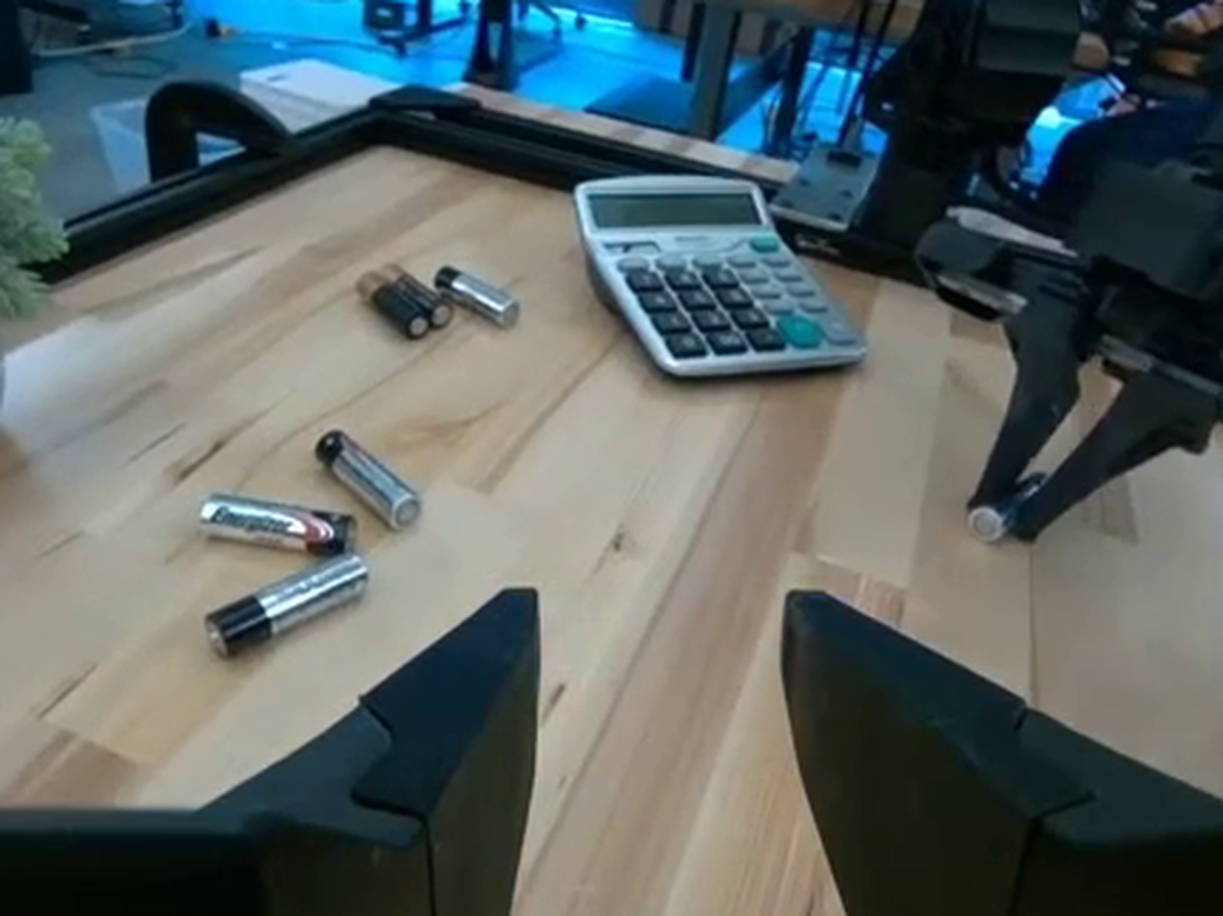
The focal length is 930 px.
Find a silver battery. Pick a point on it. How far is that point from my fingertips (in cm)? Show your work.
Where the fingertips would meet: at (669, 640), depth: about 11.0 cm
Silver battery: at (305, 595), depth: about 28.2 cm
Ahead = object depth - fingertip depth = 28.2 - 11.0 = 17.2 cm
Right of the fingertips: about -9.5 cm
Down from the fingertips: about 1.7 cm
Total distance = sqrt(ahead^2 + right^2 + down^2) = sqrt(17.2^2 + (-9.5)^2 + 1.7^2) = 19.7 cm
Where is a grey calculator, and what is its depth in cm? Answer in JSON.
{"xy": [729, 311], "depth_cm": 47.1}
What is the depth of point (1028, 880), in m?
0.058
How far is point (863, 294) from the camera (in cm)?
55.2
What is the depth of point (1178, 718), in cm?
30.4
